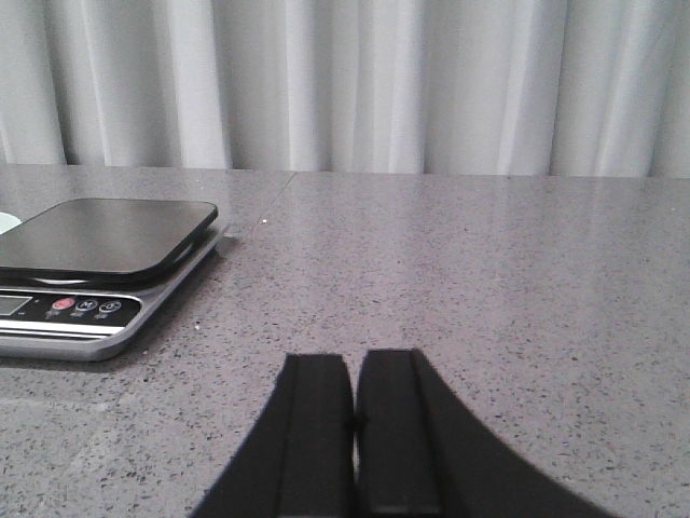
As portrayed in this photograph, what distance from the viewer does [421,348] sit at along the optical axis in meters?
0.322

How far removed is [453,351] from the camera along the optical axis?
319 mm

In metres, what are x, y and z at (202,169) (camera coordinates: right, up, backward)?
(-0.192, 0.105, -0.732)

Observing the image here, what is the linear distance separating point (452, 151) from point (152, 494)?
595 mm

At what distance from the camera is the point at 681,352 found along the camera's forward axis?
318mm

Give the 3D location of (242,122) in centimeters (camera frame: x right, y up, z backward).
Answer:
(-13.8, 17.2, -73.7)

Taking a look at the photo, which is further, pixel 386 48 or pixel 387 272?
pixel 386 48

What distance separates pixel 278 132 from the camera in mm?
739

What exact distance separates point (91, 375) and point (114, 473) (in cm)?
8.1

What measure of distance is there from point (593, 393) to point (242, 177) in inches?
20.39

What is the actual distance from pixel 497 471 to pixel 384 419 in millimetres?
21

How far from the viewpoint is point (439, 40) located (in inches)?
26.18

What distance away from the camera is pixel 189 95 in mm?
714

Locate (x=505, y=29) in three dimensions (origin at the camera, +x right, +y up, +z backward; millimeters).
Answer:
(199, 264, -652)

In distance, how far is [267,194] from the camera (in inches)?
24.47

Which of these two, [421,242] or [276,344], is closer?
[276,344]

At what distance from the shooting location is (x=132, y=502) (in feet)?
0.711

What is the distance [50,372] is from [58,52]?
589 millimetres

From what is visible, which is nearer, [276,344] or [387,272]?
[276,344]

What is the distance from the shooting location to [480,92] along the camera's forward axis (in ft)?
2.254

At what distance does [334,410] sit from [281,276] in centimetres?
33.2

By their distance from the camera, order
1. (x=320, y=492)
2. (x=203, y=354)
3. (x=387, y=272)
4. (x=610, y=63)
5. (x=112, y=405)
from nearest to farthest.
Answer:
(x=320, y=492) < (x=112, y=405) < (x=203, y=354) < (x=387, y=272) < (x=610, y=63)

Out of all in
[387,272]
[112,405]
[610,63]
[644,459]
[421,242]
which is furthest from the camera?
[610,63]
